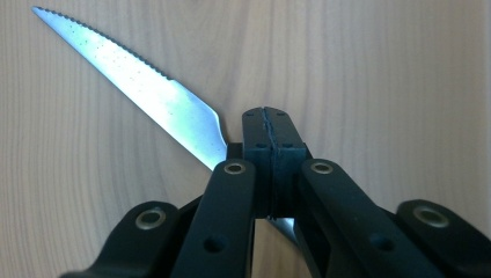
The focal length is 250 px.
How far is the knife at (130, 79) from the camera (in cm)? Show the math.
Actual span ≈ 1.8 cm
Edges: (121, 90), (147, 62)
Span in pixels = √((147 - 121)² + (90 - 62)²) = 38 px
Distance = focal length · actual span / span in pixels = 250 · 1.8 / 38 = 11.8 cm
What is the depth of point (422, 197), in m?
0.115
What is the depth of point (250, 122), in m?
0.093
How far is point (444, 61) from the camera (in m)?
0.114
